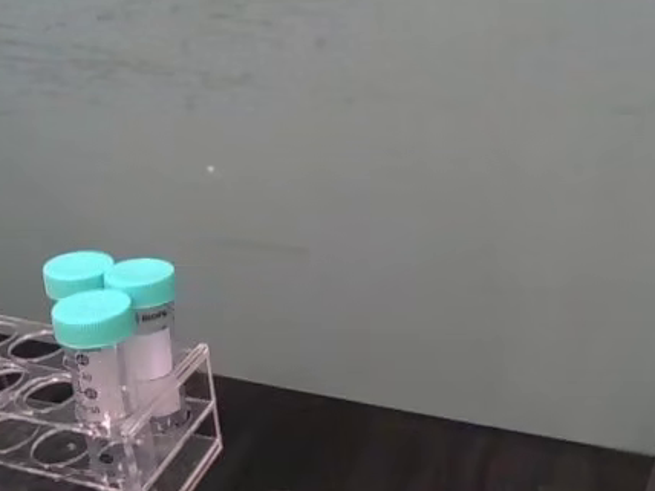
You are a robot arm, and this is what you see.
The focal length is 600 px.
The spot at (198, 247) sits 74cm from the camera.
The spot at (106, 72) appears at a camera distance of 68cm.
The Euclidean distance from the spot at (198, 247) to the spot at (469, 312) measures 33cm.
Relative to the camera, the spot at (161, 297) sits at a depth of 30cm.
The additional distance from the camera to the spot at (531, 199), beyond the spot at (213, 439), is 23cm.
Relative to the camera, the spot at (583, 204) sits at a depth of 57cm.
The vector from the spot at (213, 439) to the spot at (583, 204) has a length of 42cm.
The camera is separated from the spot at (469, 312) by 66cm.
